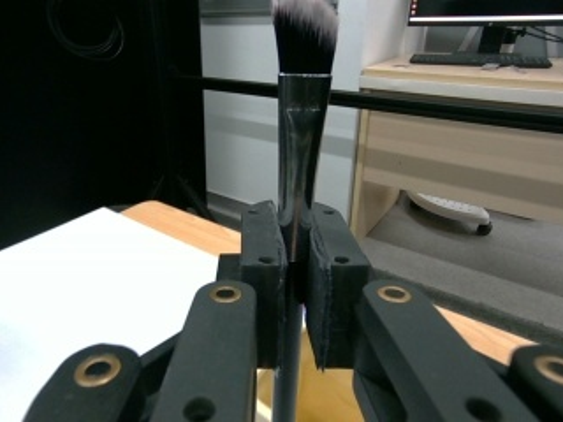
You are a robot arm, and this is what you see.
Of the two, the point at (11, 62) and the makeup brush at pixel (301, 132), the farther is the point at (11, 62).
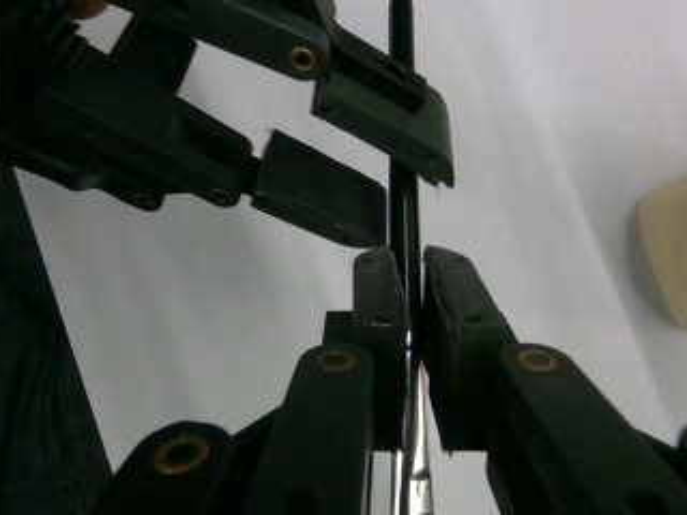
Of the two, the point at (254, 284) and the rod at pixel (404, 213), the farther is the point at (254, 284).
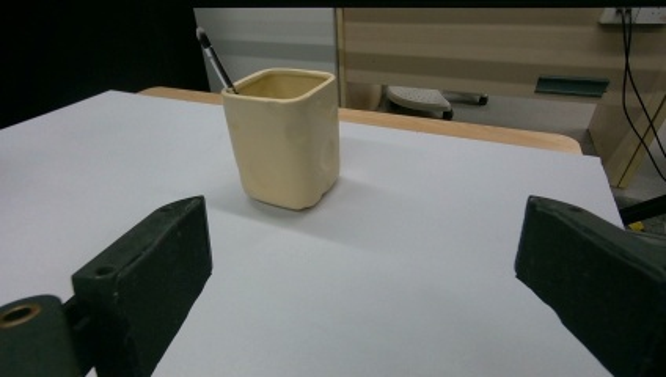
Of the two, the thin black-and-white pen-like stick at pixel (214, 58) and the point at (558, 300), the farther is the thin black-and-white pen-like stick at pixel (214, 58).
